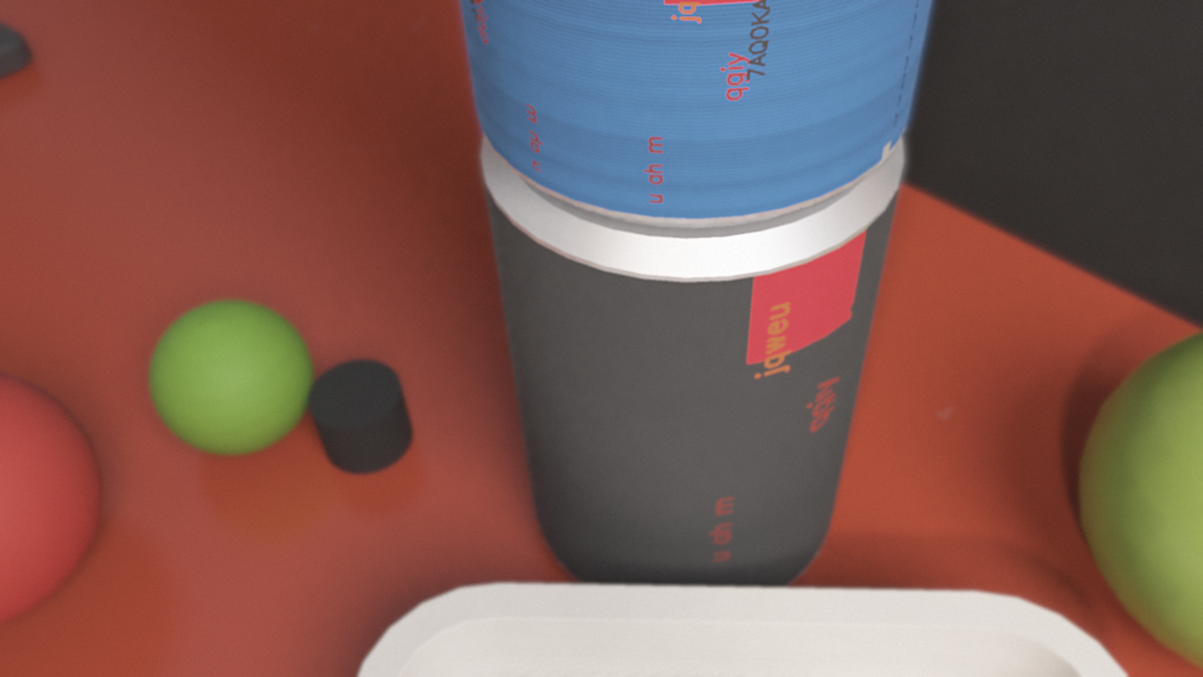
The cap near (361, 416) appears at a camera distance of 255 mm.
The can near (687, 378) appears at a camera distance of 172 mm.
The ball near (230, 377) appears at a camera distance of 246 mm.
